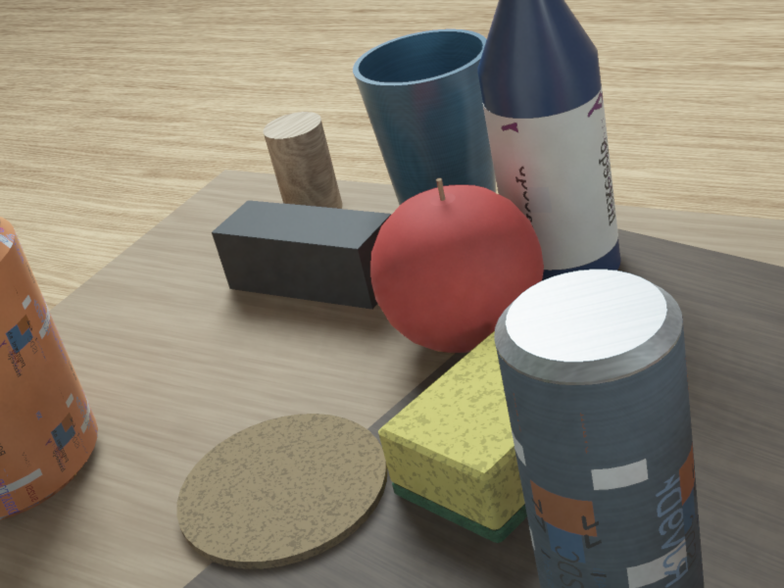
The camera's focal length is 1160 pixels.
The cylinder near (302, 161) lies at roughly 67.6 centimetres from the camera.
The real-world distance between the cup near (428, 110) and the spot at (4, 142) is approximately 242.8 centimetres.
From the lens, the cup near (428, 110) is about 58.5 centimetres away.
The block near (300, 252) and the cylinder near (302, 161) are 8.8 centimetres apart.
Out of the spot at (194, 106) and the coaster near (281, 491), the one further from the camera is the spot at (194, 106).
From the viewpoint of this photo, the spot at (305, 4) is 324.1 centimetres away.
The camera sees the spot at (211, 533) at a depth of 47.7 centimetres.
